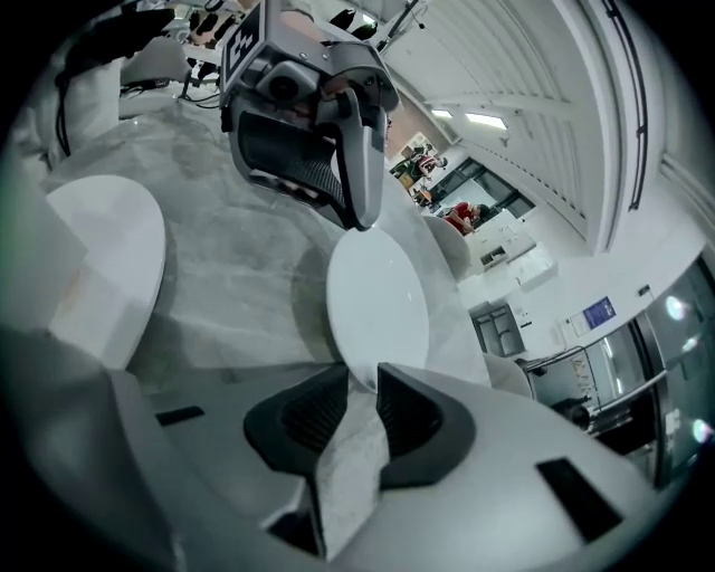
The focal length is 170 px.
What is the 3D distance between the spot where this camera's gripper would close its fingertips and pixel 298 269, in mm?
79

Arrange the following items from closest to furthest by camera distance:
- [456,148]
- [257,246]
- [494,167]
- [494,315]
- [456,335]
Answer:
[257,246] → [456,335] → [494,315] → [494,167] → [456,148]

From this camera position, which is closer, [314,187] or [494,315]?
[314,187]

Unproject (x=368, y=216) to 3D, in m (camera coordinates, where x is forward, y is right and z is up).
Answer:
(0.118, 0.003, 0.049)

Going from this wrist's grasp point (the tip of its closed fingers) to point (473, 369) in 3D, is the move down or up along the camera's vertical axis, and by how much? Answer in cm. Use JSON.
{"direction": "down", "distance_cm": 9.7}

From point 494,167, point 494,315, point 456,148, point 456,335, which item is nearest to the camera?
point 456,335

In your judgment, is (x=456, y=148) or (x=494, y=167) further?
(x=456, y=148)

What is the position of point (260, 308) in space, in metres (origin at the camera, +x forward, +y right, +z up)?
(0.094, -0.064, -0.017)

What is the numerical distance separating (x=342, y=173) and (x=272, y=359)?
128 mm

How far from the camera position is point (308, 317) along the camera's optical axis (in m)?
0.112

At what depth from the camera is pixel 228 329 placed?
7.6 centimetres

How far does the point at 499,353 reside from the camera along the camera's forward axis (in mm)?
1910

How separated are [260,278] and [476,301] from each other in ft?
8.991

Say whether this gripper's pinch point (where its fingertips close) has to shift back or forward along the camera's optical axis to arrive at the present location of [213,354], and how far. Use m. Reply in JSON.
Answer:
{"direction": "back", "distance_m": 0.041}

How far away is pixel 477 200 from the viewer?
3.253 metres

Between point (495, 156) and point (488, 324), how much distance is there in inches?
156.69

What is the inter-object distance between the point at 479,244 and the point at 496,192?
1808mm

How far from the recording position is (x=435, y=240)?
1.490 feet

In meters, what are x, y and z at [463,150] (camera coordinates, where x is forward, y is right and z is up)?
(3.648, 2.869, 3.818)

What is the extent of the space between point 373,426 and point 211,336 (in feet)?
0.390

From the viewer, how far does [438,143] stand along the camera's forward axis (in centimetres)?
394.7

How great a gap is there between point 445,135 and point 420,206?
2549 millimetres

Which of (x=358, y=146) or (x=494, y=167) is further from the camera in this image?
(x=494, y=167)

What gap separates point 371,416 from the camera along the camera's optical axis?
0.331ft

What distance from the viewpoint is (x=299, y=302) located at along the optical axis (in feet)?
0.373

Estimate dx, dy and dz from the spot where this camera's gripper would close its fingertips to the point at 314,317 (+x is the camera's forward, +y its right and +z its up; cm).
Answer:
(0.8, -2.8, 2.8)

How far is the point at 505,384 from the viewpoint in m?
0.421
